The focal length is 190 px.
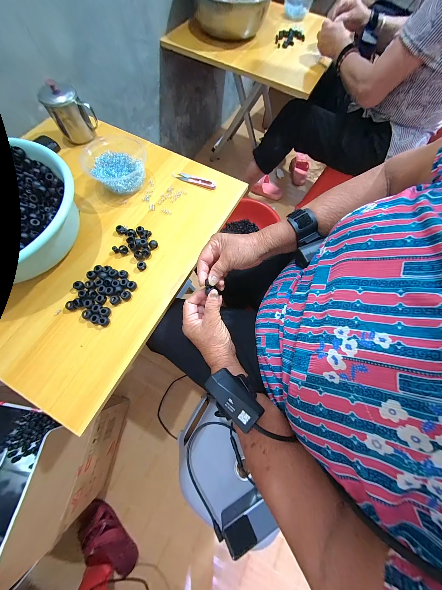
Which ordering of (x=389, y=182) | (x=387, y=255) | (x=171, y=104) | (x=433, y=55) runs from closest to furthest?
1. (x=387, y=255)
2. (x=389, y=182)
3. (x=433, y=55)
4. (x=171, y=104)

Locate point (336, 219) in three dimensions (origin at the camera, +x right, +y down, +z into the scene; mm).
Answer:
(177, -115, 286)

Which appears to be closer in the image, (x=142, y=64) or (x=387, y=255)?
(x=387, y=255)

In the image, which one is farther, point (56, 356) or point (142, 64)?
point (142, 64)

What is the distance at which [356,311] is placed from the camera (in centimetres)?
16.5

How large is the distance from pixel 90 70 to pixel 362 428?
0.966 meters

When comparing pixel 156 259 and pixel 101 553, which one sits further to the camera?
pixel 101 553

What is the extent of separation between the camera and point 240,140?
1.274m

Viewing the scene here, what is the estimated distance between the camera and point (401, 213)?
6.63 inches

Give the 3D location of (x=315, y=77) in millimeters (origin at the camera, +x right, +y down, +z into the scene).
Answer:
(337, -774, 668)

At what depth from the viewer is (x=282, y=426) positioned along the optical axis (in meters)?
0.228

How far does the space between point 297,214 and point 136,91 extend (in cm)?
82.2

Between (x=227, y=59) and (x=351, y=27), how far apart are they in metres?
0.456

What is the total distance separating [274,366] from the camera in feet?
0.872

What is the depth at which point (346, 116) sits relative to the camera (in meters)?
0.667

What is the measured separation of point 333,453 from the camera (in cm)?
14.8

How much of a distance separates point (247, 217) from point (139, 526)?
132.5 cm

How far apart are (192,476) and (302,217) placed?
57.6 cm

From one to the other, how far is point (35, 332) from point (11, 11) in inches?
25.54

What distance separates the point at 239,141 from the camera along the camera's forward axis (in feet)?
4.180

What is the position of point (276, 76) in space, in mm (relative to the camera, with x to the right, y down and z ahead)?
(187, -732, 629)

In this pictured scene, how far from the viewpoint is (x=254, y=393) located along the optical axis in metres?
0.241

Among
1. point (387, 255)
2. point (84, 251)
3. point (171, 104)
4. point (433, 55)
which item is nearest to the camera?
point (387, 255)
